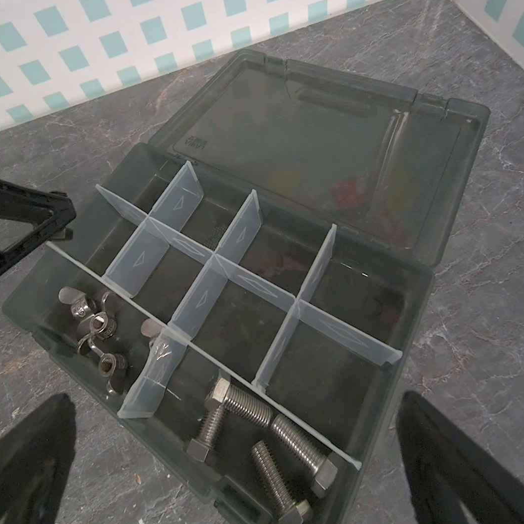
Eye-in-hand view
Question: Is the organizer box at <414, 310> beyond a 8 cm straight-line reach from the fingertips of the gripper?
Answer: yes

Question: Which horizontal direction in the frame should the gripper slide to get away from the bent divider at <151, 380>?
Answer: right

Question: Does the gripper overshoot the bent divider at <151, 380> with its fingertips when it advances 6.9 cm in its pointing direction?
Answer: no

